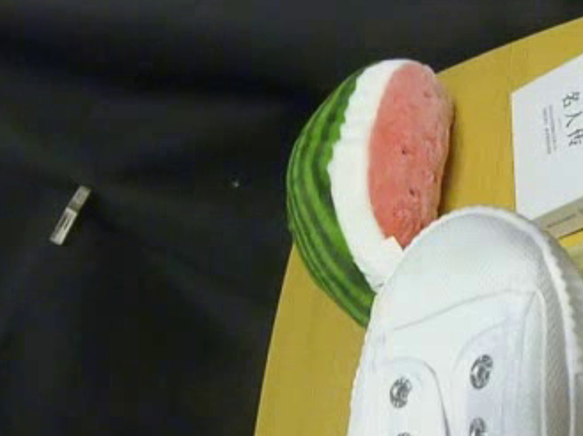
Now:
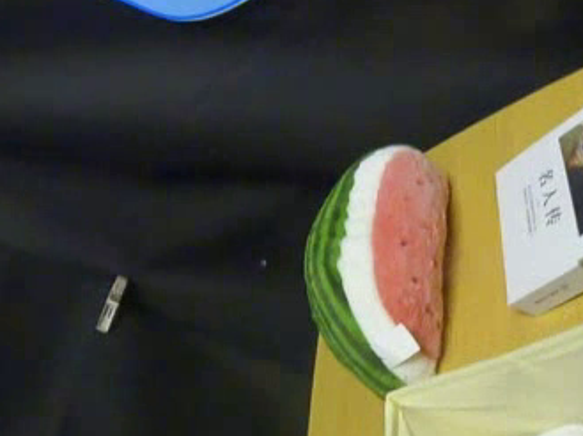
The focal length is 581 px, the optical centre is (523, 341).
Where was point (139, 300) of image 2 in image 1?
[99, 212]
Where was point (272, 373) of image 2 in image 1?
[227, 297]
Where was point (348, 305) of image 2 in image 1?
[334, 211]
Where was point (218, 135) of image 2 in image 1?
[214, 41]
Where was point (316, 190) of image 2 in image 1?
[306, 105]
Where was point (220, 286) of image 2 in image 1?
[187, 206]
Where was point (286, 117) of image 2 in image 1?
[289, 28]
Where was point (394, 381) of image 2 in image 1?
[372, 304]
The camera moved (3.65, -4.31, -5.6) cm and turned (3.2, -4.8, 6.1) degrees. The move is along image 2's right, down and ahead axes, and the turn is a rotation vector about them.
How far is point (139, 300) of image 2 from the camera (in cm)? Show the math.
Same point in image 1: (99, 212)
Lens distortion: too large to triangulate
Depth ≈ 96.3 cm
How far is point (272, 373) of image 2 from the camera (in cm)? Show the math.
Same point in image 1: (227, 297)
Lens distortion: too large to triangulate
Depth ≈ 115.4 cm
